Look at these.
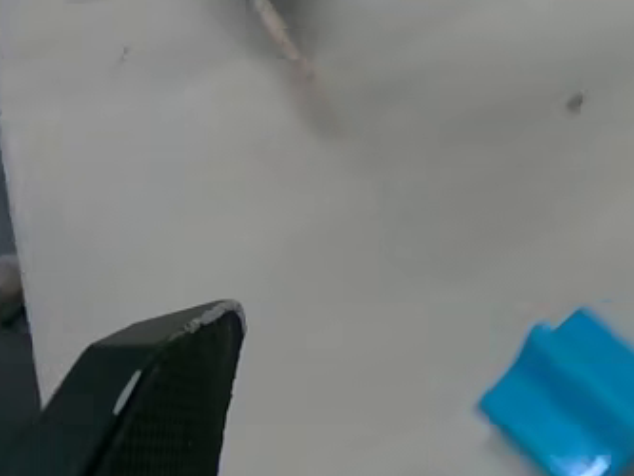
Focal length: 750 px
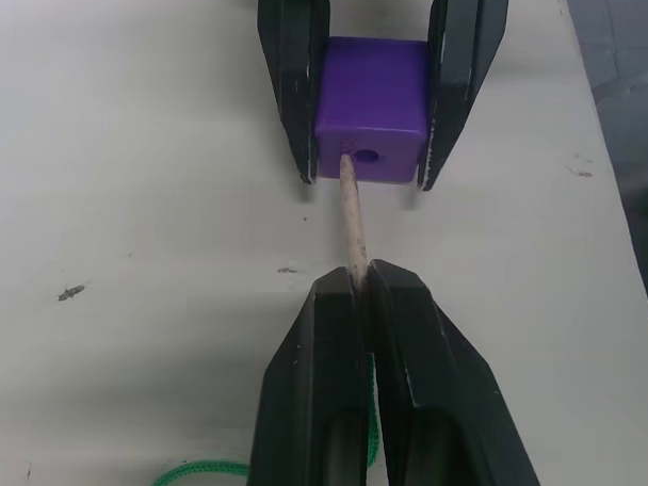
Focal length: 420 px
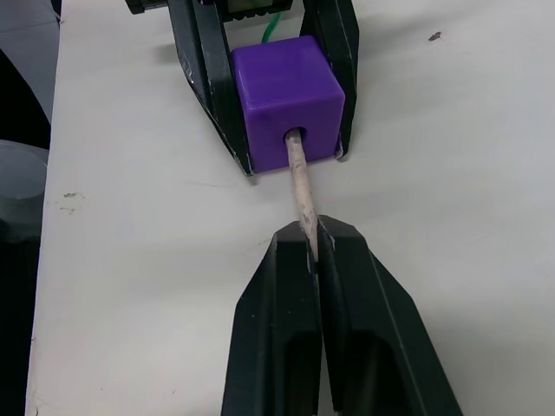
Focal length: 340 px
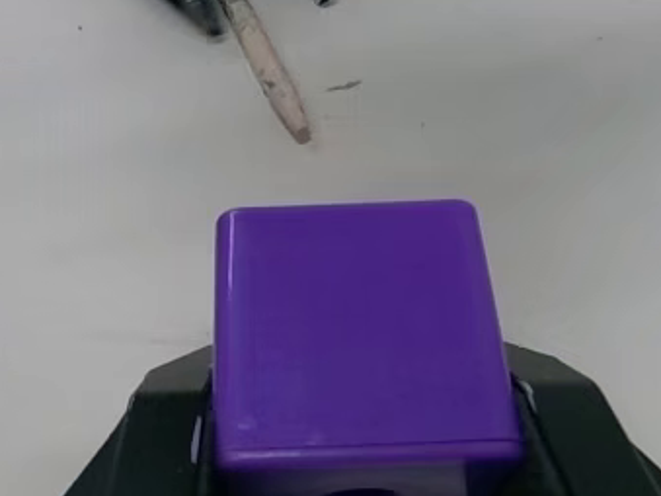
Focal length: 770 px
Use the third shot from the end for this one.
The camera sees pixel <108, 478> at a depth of 102 mm.
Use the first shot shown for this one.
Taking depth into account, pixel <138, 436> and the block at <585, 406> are 101 mm apart.
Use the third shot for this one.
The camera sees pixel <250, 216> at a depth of 107 mm.
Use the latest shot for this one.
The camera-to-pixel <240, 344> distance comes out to 75 mm.
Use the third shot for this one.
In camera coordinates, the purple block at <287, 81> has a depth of 100 mm.
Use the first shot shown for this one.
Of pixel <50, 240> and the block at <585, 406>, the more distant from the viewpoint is pixel <50, 240>.
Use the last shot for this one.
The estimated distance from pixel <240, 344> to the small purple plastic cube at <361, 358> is 12 mm.
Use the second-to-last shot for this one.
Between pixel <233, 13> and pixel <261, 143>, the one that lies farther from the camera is pixel <233, 13>.
